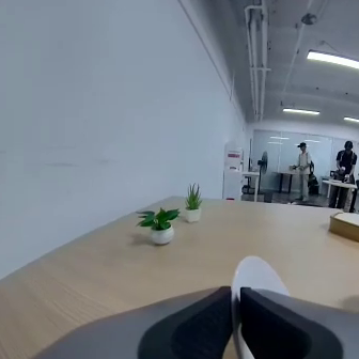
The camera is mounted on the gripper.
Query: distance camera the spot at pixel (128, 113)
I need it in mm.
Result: It's 740 mm away.
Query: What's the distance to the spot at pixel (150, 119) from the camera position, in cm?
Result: Roughly 88.4 cm from the viewpoint.
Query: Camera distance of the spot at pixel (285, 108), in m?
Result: 4.135 m or so.
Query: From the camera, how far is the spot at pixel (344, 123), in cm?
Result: It's about 329.2 cm away.
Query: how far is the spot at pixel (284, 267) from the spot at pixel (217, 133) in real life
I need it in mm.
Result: Around 2061 mm, point to point.
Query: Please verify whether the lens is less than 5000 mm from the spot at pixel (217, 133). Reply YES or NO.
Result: YES
